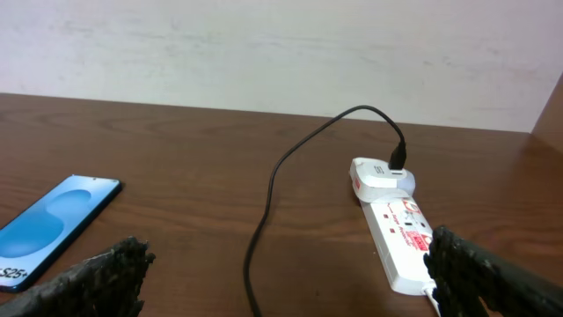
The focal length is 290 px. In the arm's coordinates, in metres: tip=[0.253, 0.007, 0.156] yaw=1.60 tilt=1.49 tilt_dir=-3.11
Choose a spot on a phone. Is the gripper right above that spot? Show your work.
Phone: pixel (38, 234)
Spot straight below the gripper: below the image
Error right in the image ≈ -0.232 m
Error up in the image ≈ 0.140 m
Image right, in the arm's axes = (cos(yaw), sin(yaw)) = (cos(1.60), sin(1.60)) = (-0.029, 1.000)
Image up, in the arm's axes = (-sin(yaw), cos(yaw)) = (-1.000, -0.029)
Move = error right × image right + error up × image up = -0.232 × (-0.029, 1.000) + 0.140 × (-1.000, -0.029) = (-0.133, -0.236) m
Target = tip + move = (0.253, 0.007) + (-0.133, -0.236) = (0.120, -0.229) m
Length of the move = √((-0.133)² + (-0.236)²) = 0.271 m
Lined up (within 0.02 m)? 0.271 ≥ 0.02, so no
